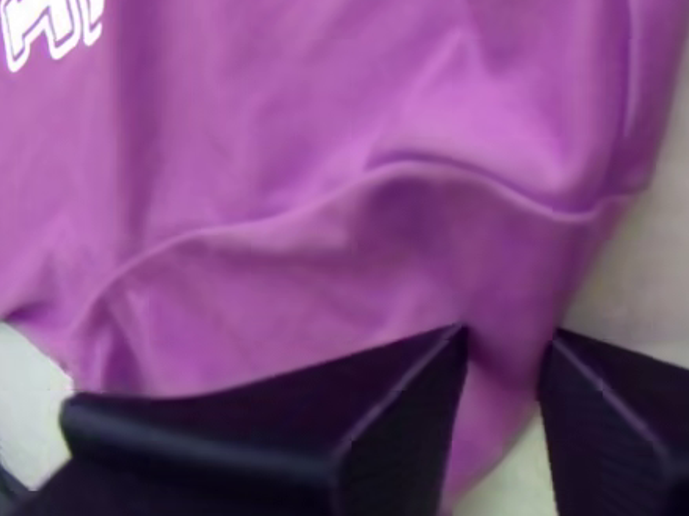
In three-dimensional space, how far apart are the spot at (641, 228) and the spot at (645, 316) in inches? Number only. 0.8
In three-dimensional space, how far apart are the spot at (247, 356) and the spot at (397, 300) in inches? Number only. 2.1
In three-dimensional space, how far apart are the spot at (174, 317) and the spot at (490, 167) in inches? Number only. 4.1
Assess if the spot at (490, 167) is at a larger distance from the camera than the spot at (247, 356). no
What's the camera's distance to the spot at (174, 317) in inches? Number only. 6.0
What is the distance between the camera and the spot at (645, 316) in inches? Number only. 3.8
